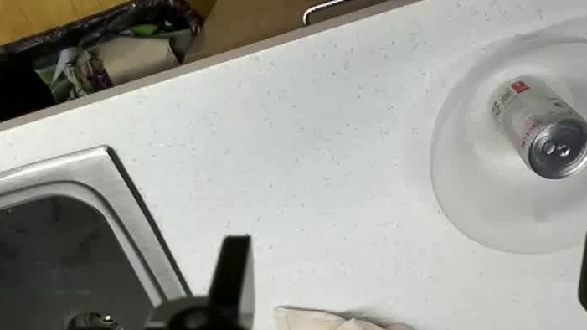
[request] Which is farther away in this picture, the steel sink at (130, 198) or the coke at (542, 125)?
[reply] Farther: the steel sink
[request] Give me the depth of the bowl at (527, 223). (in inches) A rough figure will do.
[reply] About 22 inches from the camera.
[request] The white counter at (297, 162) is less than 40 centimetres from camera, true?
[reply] No.
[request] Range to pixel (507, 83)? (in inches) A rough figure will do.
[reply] Estimated at 22 inches.
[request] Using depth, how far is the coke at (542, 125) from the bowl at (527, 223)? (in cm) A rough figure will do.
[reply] It comes to 13 centimetres.
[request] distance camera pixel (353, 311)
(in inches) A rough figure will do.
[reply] Close to 28 inches.
